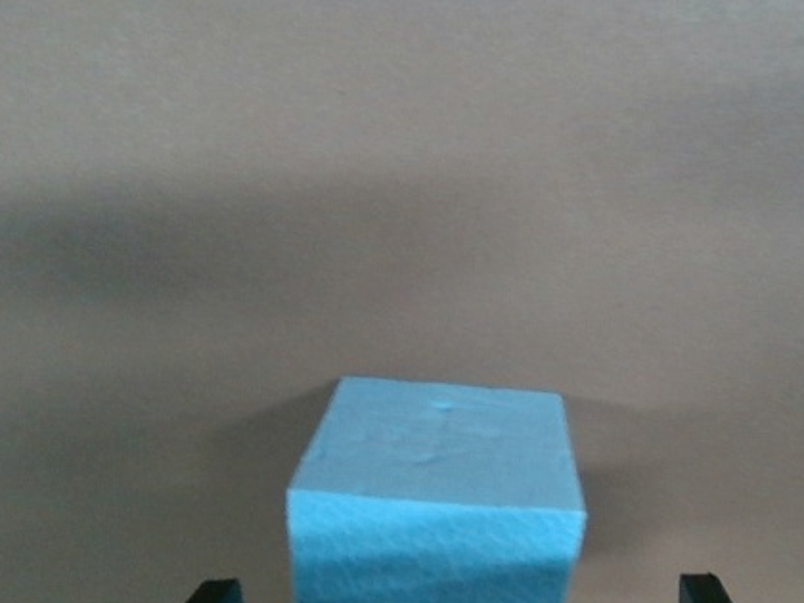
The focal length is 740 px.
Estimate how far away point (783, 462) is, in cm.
19.9
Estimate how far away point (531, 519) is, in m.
0.136
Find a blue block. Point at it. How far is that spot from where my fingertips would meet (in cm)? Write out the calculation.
Where the fingertips would meet: pixel (463, 592), depth ≈ 16.4 cm
Blue block: pixel (437, 502), depth ≈ 13.5 cm
Ahead = object depth − fingertip depth = 13.5 − 16.4 = -2.9 cm
Right of the fingertips ≈ -0.3 cm
Down from the fingertips ≈ -2.7 cm
Distance = √(ahead² + right² + down²) = √((-2.9)² + (-0.3)² + (-2.7)²) = 4.0 cm
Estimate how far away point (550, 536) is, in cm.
13.7
